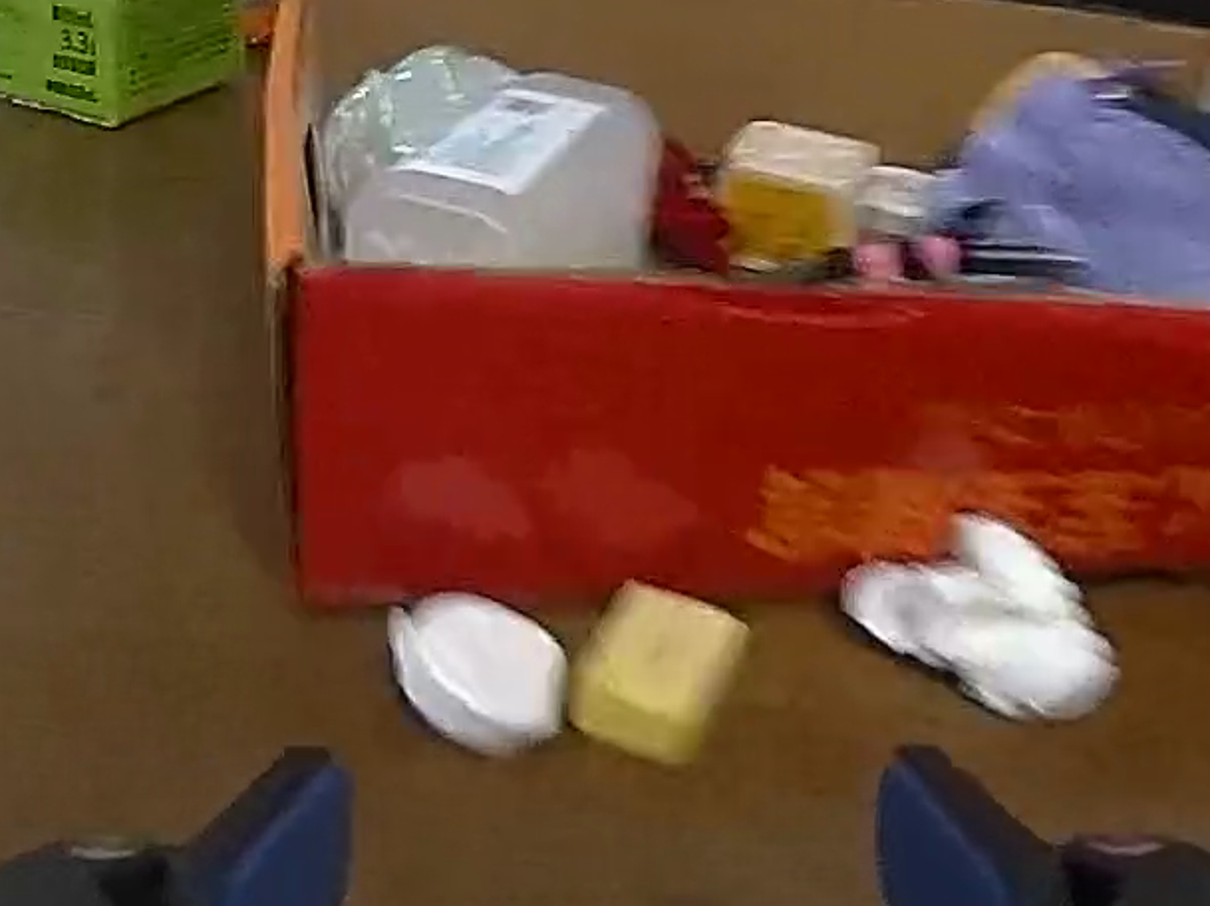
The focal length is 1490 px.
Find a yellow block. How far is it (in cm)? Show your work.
Pixel: (660, 672)
Opposite edges: (581, 645), (722, 701)
Span in the image = sqrt((722 - 581)**2 + (701 - 645)**2) = 152 px
Physical span ~ 2.6 cm
Distance = focal length * physical span / span in the image = 1490 * 2.6 / 152 = 25.5 cm
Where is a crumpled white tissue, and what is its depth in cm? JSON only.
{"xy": [982, 618], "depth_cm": 26.5}
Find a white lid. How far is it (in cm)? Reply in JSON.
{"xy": [477, 666], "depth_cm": 24.5}
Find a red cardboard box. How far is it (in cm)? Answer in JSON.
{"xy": [934, 452], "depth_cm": 27.4}
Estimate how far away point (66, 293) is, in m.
0.372
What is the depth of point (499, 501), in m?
0.262
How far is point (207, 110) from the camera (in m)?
0.497
